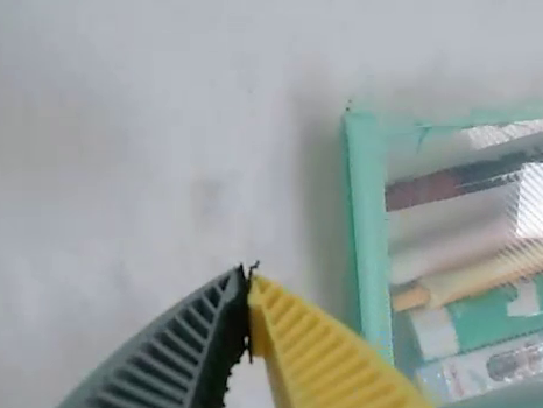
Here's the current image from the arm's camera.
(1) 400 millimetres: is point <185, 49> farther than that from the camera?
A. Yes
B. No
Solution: B
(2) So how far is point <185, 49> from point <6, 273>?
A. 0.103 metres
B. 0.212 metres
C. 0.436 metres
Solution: A
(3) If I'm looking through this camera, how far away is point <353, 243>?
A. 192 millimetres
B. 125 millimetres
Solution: A
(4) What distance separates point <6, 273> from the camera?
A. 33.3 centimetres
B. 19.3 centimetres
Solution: B
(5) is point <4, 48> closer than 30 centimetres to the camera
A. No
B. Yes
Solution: B
